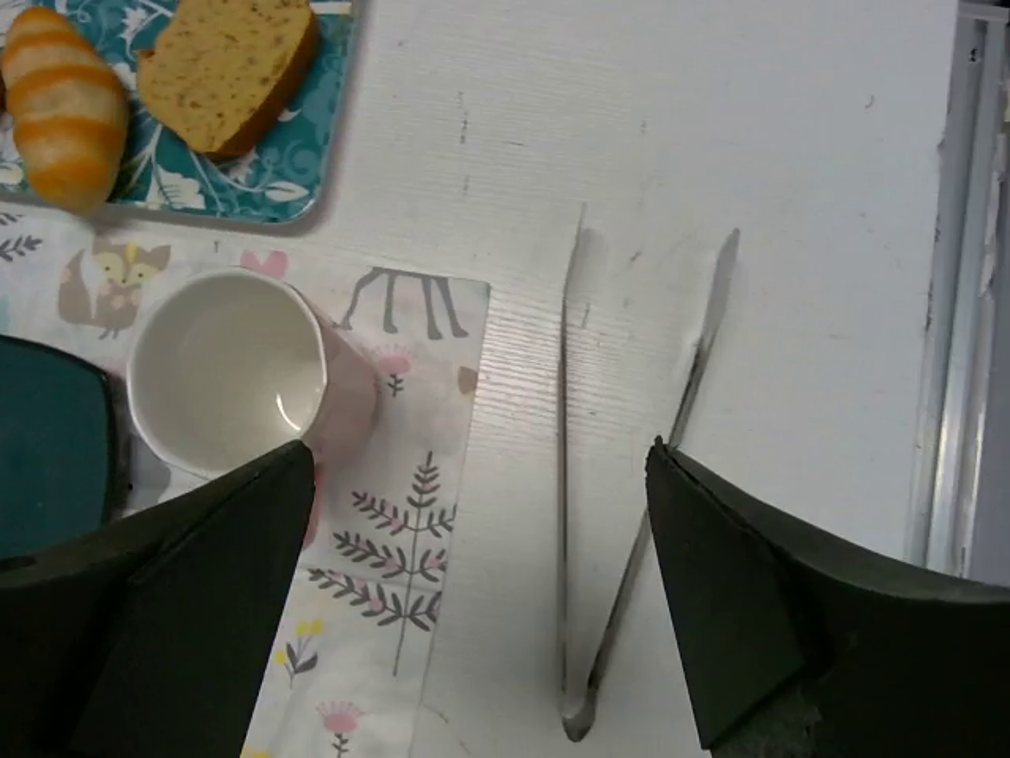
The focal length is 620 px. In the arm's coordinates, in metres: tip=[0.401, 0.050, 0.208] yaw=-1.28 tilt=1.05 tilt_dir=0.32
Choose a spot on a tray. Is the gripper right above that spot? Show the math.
Tray: pixel (269, 185)
Where the gripper would land: (511, 476)
Offset right in the picture ≈ -0.141 m
Offset up in the picture ≈ 0.163 m
Picture right, in the arm's axes = (cos(yaw), sin(yaw)) = (cos(-1.28), sin(-1.28)) = (0.287, -0.958)
Picture up, in the arm's axes = (-sin(yaw), cos(yaw)) = (0.958, 0.287)
Move = offset right × picture right + offset up × picture up = -0.141 × (0.287, -0.958) + 0.163 × (0.958, 0.287) = (0.116, 0.182) m
Goal = tip + move = (0.401, 0.050) + (0.116, 0.182) = (0.517, 0.232) m
Distance to move = √(0.116² + 0.182²) = 0.216 m
Lined up (within 0.02 m)? 0.216 ≥ 0.02, so no
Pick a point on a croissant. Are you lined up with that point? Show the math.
Croissant: pixel (68, 106)
Where the gripper would land: (511, 476)
Offset right in the picture ≈ -0.233 m
Offset up in the picture ≈ 0.188 m
Picture right, in the arm's axes = (cos(yaw), sin(yaw)) = (cos(-1.28), sin(-1.28)) = (0.287, -0.958)
Picture up, in the arm's axes = (-sin(yaw), cos(yaw)) = (0.958, 0.287)
Move = offset right × picture right + offset up × picture up = -0.233 × (0.287, -0.958) + 0.188 × (0.958, 0.287) = (0.113, 0.277) m
Goal = tip + move = (0.401, 0.050) + (0.113, 0.277) = (0.514, 0.327) m
Distance to move = √(0.113² + 0.277²) = 0.299 m
Lined up (within 0.02 m)? 0.299 ≥ 0.02, so no
